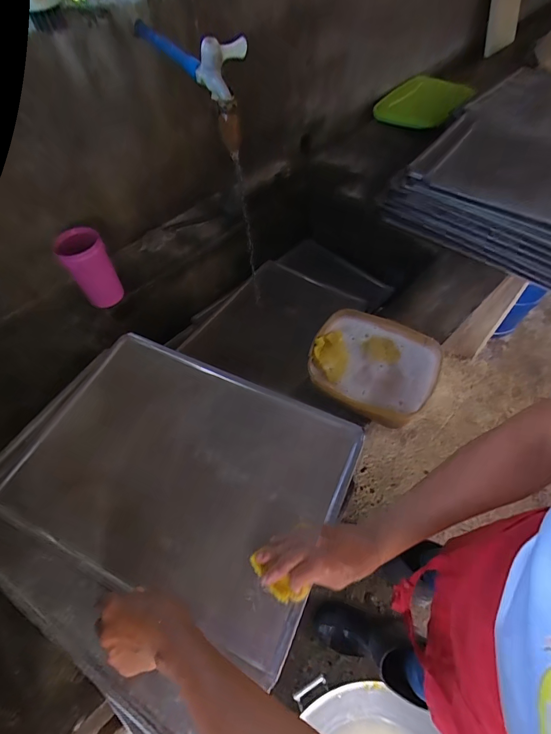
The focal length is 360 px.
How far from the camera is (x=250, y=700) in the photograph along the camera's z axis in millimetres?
286

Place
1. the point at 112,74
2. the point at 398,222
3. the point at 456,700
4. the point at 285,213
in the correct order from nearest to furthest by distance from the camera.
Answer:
the point at 456,700 < the point at 112,74 < the point at 398,222 < the point at 285,213

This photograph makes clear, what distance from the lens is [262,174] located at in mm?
944

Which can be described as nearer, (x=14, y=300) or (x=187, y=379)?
(x=187, y=379)

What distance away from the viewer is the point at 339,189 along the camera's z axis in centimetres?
89.7

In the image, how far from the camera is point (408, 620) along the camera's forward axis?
664 millimetres

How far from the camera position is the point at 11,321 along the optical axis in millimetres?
706

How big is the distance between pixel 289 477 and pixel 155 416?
8.99 inches

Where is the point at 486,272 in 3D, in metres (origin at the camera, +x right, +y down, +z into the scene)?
(0.443, -0.199, 0.757)

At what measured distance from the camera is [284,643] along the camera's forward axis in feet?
1.339

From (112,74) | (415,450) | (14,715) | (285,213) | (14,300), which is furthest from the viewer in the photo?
(415,450)

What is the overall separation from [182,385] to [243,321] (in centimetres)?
39.8

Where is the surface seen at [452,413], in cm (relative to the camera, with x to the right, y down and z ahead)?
(65.7, 17.1, 133.8)

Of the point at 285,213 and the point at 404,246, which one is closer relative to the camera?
the point at 404,246

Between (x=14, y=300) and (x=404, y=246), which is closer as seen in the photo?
(x=14, y=300)

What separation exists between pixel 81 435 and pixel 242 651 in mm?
367

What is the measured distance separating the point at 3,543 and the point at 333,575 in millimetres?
431

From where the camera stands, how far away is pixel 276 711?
27.7cm

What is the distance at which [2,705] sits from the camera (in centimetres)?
39.6

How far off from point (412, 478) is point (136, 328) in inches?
38.91

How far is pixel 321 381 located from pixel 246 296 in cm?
41.6

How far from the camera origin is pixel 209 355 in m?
0.998

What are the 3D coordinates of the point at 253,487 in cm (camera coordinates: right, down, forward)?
(-3.1, 16.8, 50.4)
